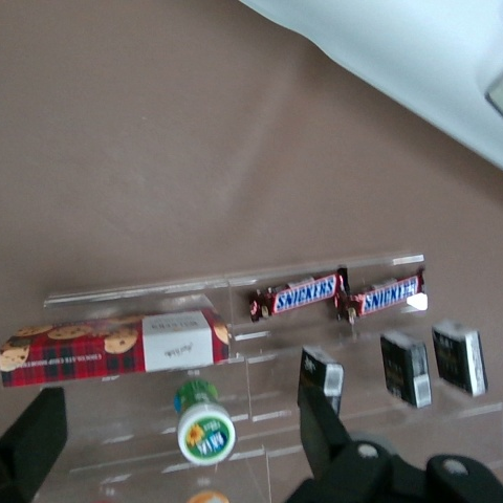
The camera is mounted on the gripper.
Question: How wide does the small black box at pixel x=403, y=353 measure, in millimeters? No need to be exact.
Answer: About 51 mm.

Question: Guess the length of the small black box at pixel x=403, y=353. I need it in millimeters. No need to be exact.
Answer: Probably 80 mm.

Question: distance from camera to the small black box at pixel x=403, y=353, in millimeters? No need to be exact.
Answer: Somewhere near 454 mm.

